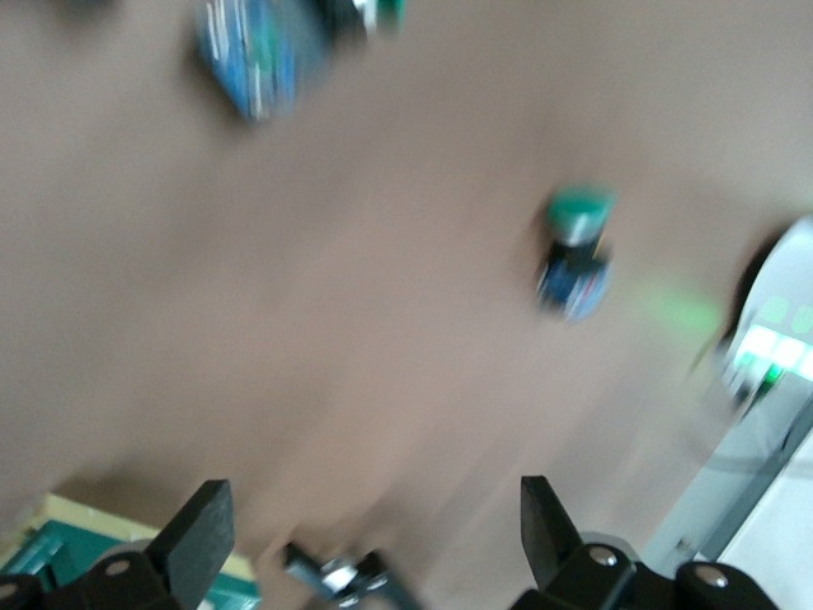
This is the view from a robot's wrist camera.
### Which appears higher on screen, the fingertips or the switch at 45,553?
The fingertips are higher in the picture.

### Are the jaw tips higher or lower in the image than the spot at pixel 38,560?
The jaw tips are higher in the image.

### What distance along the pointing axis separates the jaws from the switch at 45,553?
About 34 millimetres, forward only.

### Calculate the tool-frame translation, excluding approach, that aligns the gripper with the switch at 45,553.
The in-plane displacement from the gripper axis to the switch at 45,553 amounts to 140 millimetres left and 47 millimetres down.

